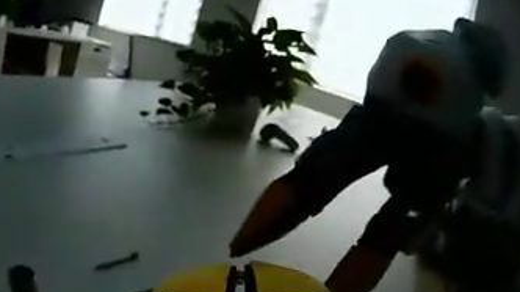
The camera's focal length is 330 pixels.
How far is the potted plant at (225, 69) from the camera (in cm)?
101.9
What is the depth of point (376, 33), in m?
2.313
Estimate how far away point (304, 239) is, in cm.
46.8
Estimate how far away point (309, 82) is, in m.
0.918
